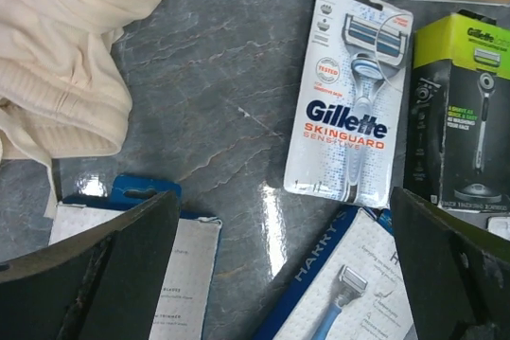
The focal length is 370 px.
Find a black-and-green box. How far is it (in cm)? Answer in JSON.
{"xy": [467, 63], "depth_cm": 34.8}
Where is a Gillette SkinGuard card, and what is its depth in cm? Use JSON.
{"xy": [340, 160], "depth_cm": 33.0}
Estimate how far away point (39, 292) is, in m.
0.066
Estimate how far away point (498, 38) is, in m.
0.363
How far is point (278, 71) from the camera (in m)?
0.337
